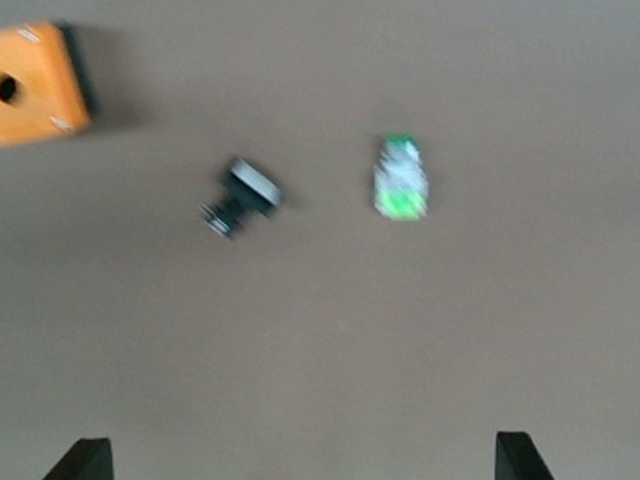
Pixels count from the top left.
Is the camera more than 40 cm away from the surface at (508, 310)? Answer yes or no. Yes
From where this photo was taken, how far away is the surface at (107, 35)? Around 51.2 cm.
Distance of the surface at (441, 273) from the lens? It's about 58.8 cm away.
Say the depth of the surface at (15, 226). Maybe 58.0 cm.
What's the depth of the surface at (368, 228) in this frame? It's about 57.2 cm away.
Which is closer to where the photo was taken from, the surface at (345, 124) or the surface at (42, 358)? The surface at (345, 124), I think.
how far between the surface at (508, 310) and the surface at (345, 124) They're about 23.3 cm apart.
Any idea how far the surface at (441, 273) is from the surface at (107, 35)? Estimated: 34.7 cm.
